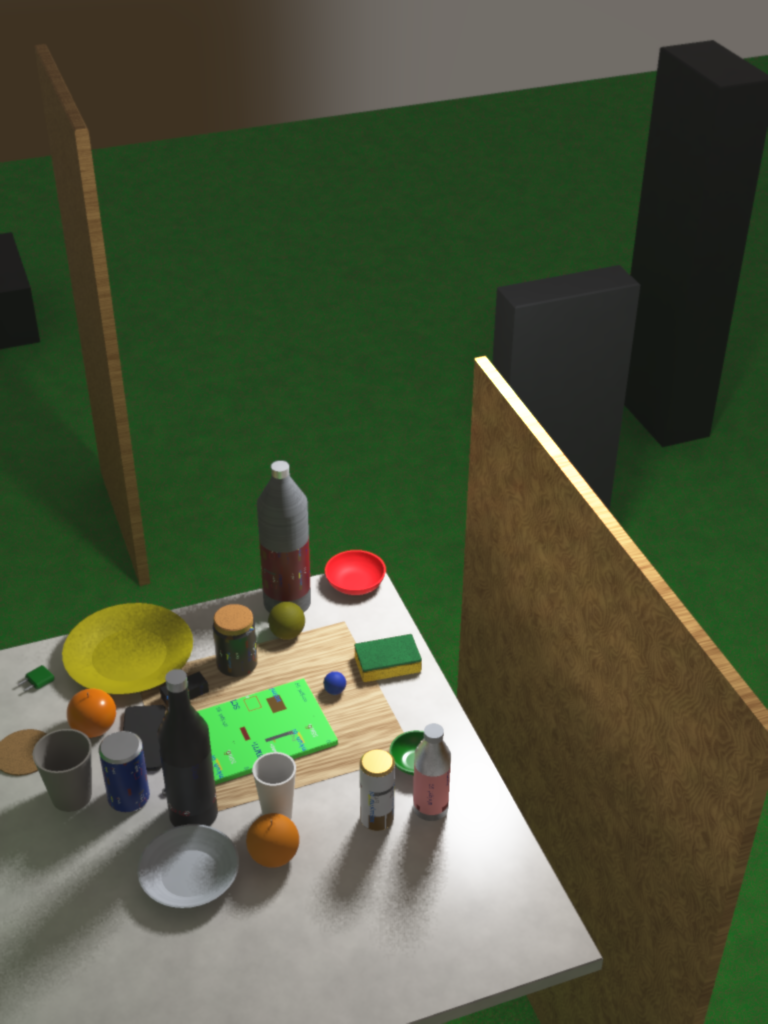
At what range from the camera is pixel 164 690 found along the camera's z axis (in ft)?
7.552

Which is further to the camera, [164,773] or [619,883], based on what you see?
[619,883]

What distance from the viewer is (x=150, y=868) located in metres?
2.032

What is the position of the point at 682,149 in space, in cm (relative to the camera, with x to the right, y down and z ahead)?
(87.6, -106.3, 399.7)

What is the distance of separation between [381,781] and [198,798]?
0.279 meters

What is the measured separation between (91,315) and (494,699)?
1.616 metres

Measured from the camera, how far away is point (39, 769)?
2.068 metres

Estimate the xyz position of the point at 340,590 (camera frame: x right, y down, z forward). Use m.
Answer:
(-0.080, 0.144, 2.503)

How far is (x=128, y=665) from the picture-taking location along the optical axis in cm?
237.6

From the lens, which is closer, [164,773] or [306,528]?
[164,773]

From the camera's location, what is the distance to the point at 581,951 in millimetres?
1940

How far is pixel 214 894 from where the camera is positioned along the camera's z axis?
78.37 inches

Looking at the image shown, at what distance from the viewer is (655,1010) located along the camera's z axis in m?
2.269

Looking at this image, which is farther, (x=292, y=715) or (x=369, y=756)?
(x=292, y=715)

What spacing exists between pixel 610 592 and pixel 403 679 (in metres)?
0.450

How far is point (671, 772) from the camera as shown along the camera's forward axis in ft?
6.611

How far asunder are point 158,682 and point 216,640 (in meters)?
0.122
